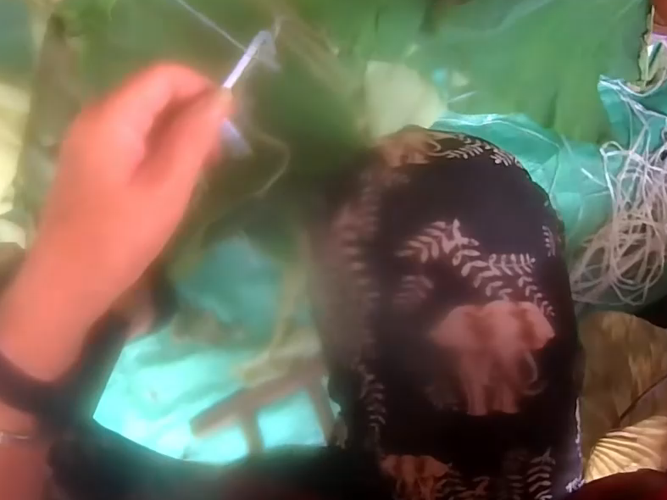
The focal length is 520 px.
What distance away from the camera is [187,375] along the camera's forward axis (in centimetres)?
74.1

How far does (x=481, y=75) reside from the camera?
68.0cm

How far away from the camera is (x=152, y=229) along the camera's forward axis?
0.21 m

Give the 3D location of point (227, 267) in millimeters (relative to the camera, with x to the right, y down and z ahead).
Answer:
(-138, 22, 677)

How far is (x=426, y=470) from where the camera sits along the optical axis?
26.0 cm

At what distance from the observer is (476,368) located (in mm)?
221

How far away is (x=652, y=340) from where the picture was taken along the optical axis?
598 mm

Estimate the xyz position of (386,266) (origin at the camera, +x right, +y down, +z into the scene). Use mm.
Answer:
(22, 7, 216)

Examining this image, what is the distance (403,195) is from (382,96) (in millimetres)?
479

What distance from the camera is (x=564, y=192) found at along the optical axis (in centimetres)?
70.2

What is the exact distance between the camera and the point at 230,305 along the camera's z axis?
70.4 centimetres

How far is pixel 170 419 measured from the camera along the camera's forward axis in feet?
2.49

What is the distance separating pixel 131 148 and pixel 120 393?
2.119ft

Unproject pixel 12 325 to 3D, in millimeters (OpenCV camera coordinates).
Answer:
(-141, 32, 197)
